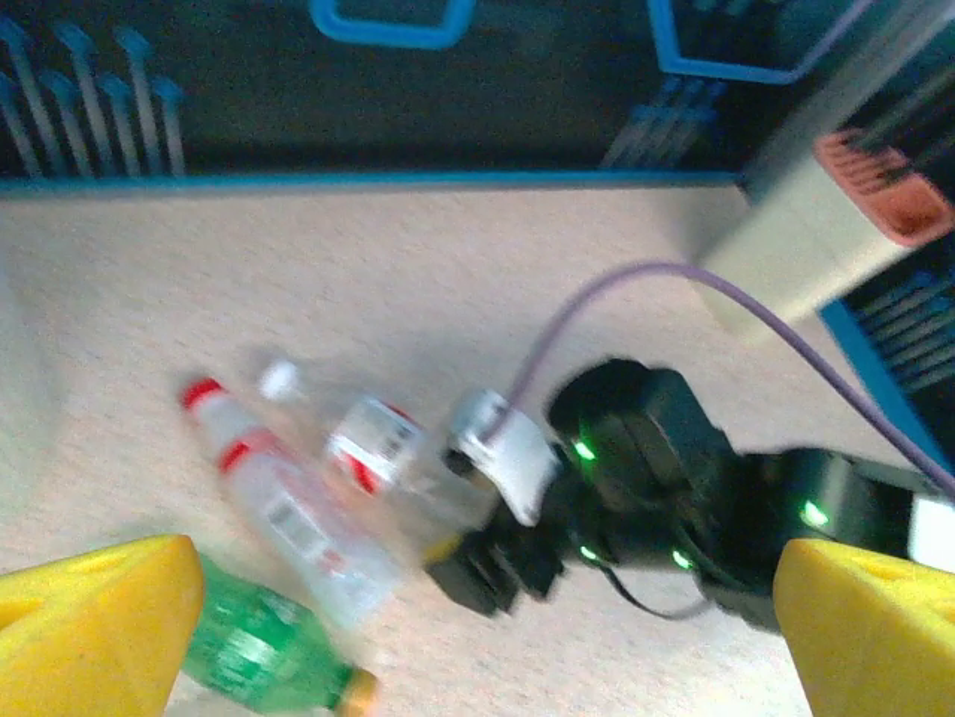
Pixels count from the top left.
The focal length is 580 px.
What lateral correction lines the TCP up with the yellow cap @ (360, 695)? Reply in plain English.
The sideways correction needed to align the end effector with the yellow cap @ (360, 695) is 75 mm to the left.
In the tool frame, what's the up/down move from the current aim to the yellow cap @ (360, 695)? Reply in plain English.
In gripper coordinates, the vertical delta from the gripper's pointing axis to the yellow cap @ (360, 695) is 267 mm down.
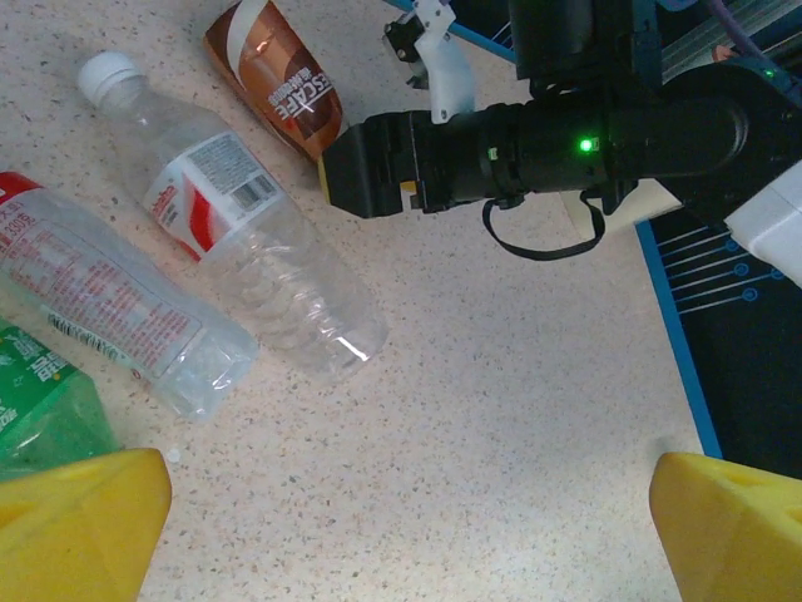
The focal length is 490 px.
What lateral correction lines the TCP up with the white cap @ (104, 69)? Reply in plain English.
The sideways correction needed to align the end effector with the white cap @ (104, 69) is 170 mm to the left.
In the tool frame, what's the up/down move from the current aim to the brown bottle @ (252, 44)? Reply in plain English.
In gripper coordinates, the vertical delta from the gripper's pointing axis to the brown bottle is 78 mm up.
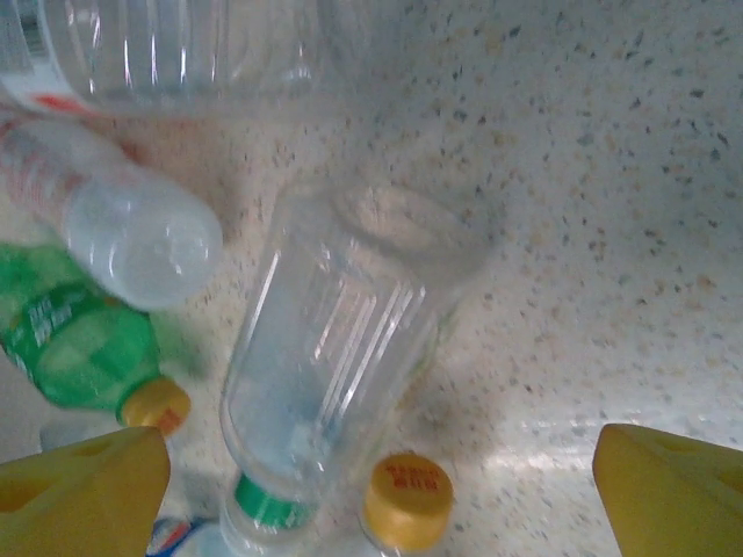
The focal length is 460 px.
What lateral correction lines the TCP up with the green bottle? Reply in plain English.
The sideways correction needed to align the end effector with the green bottle is 147 mm to the left.
